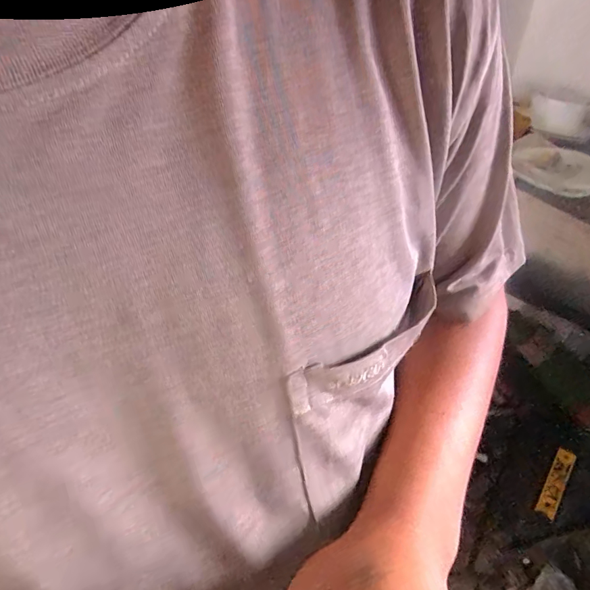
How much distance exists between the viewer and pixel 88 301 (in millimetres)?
146

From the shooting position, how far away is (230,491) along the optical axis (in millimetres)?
178

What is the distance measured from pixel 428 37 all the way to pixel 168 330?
0.492ft

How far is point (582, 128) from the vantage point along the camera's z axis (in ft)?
3.46

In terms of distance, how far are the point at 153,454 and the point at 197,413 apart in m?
0.02

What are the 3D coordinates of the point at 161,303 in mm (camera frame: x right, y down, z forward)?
(-41, 3, 150)

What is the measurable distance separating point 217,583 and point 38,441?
97mm

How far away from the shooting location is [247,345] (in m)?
0.16

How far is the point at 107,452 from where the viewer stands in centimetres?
16.0

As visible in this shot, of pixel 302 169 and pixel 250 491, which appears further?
pixel 250 491

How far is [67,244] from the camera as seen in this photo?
14.1 centimetres

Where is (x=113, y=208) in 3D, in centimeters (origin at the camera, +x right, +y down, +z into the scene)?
(-5.3, -2.6, 14.4)

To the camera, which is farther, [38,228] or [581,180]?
[581,180]

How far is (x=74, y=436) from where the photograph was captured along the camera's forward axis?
0.16 metres

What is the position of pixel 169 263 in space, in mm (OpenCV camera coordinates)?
(-39, -10, 149)

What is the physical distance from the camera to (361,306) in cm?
17.5

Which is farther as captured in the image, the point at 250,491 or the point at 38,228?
the point at 250,491

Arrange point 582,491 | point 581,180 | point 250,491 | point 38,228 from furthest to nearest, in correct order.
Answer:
point 582,491 → point 581,180 → point 250,491 → point 38,228

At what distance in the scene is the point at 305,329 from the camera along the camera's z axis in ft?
0.54

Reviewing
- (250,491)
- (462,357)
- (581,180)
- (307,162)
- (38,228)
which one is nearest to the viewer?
(38,228)

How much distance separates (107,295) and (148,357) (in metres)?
0.02

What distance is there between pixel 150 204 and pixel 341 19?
0.10 meters

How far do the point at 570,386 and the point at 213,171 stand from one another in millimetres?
1416
